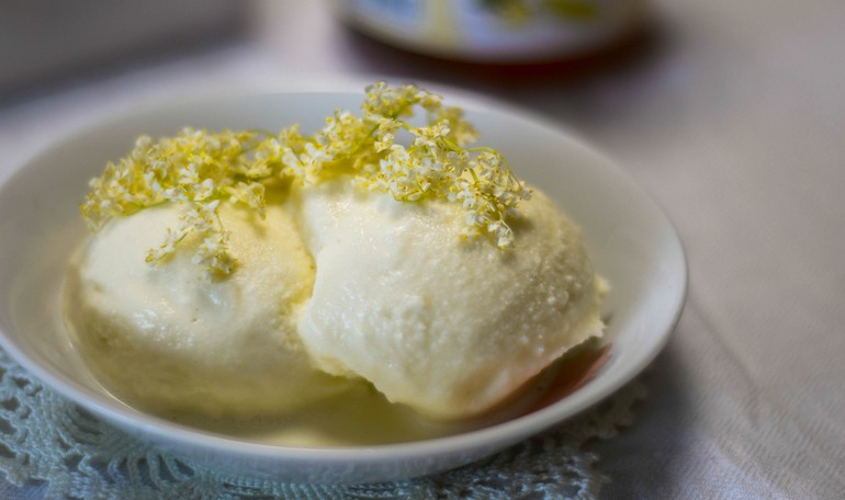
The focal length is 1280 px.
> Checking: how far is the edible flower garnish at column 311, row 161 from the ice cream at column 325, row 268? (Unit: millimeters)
25 mm
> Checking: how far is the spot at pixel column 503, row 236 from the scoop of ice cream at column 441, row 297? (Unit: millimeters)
17 mm
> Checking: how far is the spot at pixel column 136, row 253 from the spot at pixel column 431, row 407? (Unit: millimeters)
67 mm
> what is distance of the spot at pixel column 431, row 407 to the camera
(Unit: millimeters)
242 mm
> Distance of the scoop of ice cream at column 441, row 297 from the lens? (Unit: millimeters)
241 mm
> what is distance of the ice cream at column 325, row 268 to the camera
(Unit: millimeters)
250 mm
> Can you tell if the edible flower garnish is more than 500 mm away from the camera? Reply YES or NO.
NO
